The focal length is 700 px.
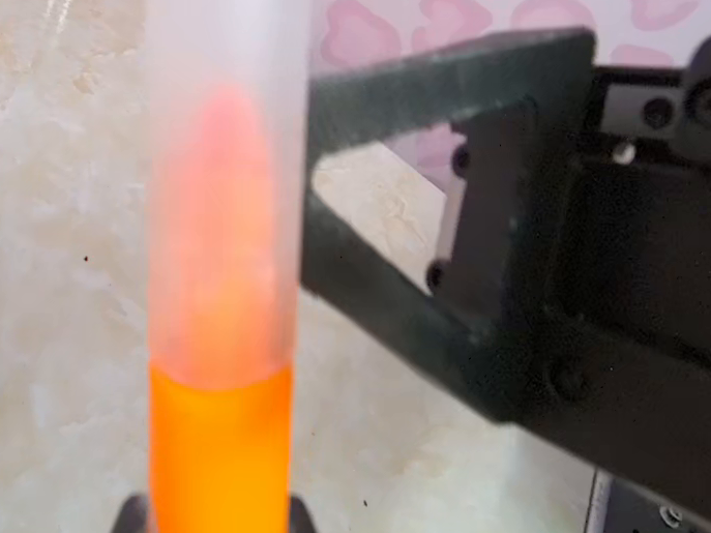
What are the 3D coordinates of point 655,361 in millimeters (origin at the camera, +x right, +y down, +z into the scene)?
(45, 12, 125)

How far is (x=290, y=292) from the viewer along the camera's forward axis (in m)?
0.069

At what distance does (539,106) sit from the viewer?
123 millimetres

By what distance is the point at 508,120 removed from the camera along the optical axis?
0.415ft

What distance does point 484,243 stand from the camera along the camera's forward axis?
0.425 feet

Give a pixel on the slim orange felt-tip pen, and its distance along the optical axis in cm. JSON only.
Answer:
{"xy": [217, 443], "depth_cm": 6.9}

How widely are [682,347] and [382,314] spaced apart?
0.052 meters

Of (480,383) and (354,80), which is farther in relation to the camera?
(480,383)

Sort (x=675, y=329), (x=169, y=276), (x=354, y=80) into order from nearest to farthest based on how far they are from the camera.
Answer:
(x=169, y=276)
(x=354, y=80)
(x=675, y=329)

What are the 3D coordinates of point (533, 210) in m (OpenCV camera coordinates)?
(0.029, -0.010, 0.129)

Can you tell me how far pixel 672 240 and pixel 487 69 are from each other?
43mm

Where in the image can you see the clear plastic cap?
[228, 58]

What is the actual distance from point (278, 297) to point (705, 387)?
78 mm

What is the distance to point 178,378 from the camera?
0.067m

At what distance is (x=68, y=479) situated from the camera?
34.1 centimetres

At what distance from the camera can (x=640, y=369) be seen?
126 mm

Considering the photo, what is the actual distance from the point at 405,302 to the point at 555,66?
4.8cm

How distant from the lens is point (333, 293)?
0.099 meters
